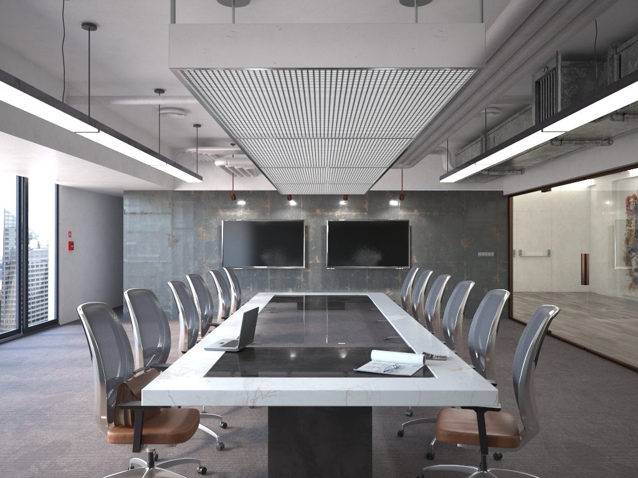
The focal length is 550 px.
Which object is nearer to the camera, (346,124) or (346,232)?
(346,124)

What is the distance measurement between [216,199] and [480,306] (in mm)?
7414

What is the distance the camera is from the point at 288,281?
10.9 meters

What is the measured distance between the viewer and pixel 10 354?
7491 mm

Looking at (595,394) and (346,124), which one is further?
(595,394)

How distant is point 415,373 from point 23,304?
7.78 metres

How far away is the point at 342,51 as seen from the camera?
2.39 metres

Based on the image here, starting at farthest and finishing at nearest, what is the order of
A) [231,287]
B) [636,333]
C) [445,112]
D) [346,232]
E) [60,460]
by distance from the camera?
[346,232] → [231,287] → [636,333] → [445,112] → [60,460]

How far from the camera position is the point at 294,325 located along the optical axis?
205 inches

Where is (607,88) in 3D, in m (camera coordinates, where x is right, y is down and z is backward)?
(1.85, -0.97, -3.55)

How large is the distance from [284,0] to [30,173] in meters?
5.71

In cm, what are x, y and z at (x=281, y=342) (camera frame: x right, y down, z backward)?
(-29, 81, -432)

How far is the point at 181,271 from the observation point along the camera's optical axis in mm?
10915

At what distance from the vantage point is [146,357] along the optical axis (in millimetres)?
4156

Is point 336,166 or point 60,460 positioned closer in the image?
point 60,460

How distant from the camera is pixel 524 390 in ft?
9.86

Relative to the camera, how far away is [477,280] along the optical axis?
1088cm

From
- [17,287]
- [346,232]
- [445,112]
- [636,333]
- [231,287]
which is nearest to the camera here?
[445,112]

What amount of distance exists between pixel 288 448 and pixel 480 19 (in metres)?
2.55

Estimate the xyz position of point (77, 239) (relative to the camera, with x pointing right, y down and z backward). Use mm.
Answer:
(-4727, 18, -10817)

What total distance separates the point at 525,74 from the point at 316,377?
2.75 meters

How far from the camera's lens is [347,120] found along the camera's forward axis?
353 cm

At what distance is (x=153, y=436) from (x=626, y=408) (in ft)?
14.0
